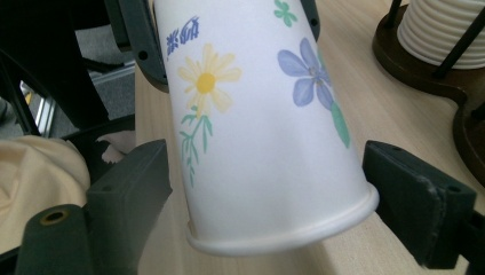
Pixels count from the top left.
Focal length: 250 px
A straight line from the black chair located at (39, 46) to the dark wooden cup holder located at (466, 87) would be 46.1cm long.
